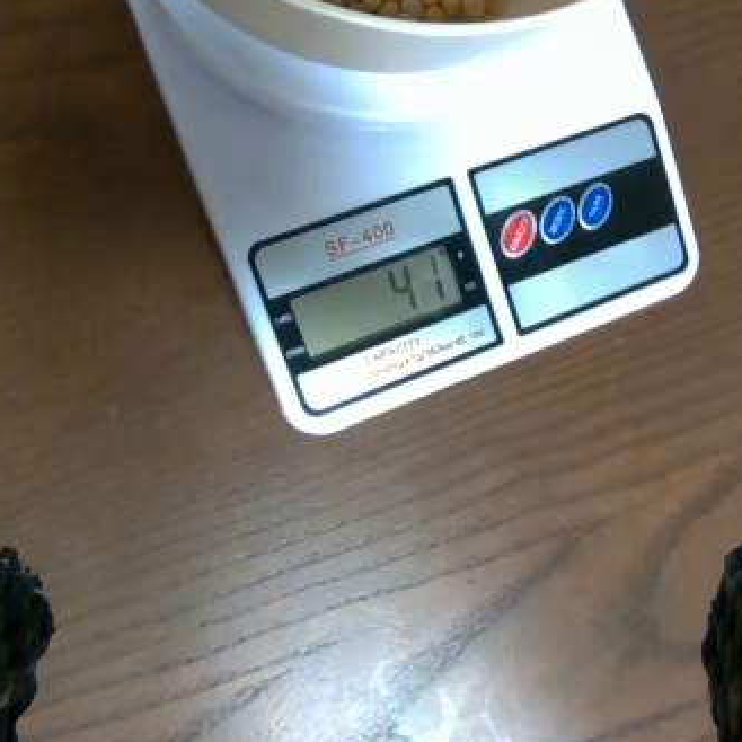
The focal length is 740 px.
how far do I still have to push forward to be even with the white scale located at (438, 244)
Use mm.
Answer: roughly 149mm
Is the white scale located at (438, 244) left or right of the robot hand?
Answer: right
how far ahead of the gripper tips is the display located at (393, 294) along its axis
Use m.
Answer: roughly 0.140m
